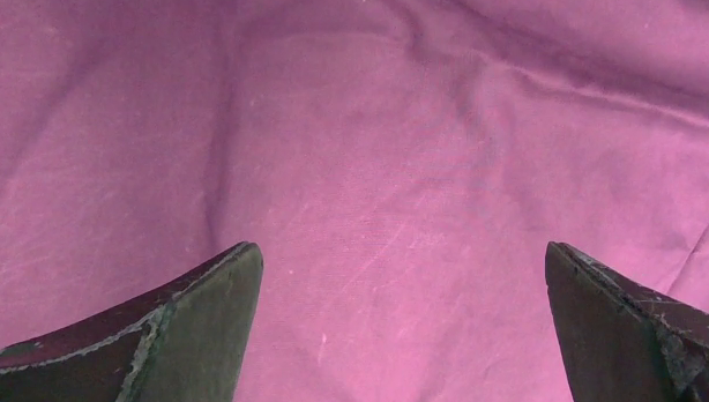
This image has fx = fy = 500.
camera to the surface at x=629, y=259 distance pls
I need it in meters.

About 0.314 meters

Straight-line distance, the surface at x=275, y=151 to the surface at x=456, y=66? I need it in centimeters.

About 9.3 centimeters

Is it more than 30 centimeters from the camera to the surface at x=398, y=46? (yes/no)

No

